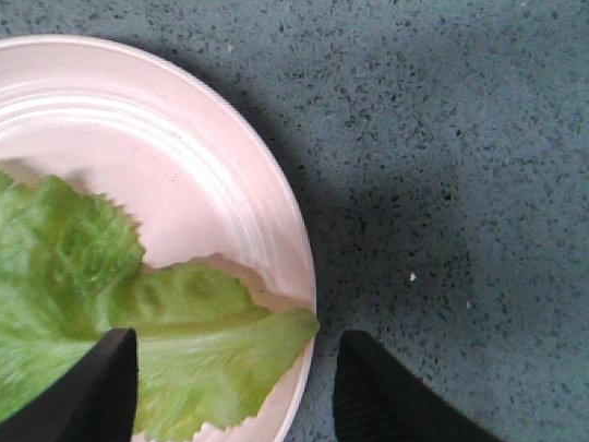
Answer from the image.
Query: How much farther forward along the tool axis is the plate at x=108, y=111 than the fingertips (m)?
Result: about 0.120 meters
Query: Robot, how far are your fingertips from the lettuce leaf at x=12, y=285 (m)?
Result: about 0.121 meters
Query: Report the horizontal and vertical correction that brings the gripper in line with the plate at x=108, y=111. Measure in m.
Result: 0.051 meters left, then 0.039 meters up
